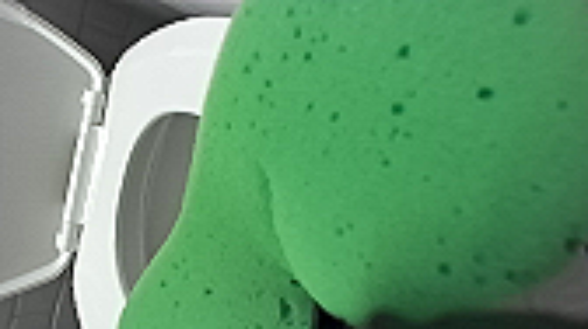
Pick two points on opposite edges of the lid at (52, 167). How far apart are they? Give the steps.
Real size ≈ 30.3 cm
Endpoints: (52, 29), (52, 278)
Size in the image = 278 − 29 = 249 px
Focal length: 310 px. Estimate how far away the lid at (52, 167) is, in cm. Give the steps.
Distance = focal length × real size ÷ size in the image = 310 × 30.3 ÷ 249 = 37.7 cm
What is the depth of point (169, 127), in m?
0.36
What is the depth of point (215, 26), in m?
0.27
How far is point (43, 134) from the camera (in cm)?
36.3
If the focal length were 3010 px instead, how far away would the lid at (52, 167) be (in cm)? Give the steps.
Distance = focal length × real size ÷ size in the image = 3010 × 30.3 ÷ 249 = 366.3 cm
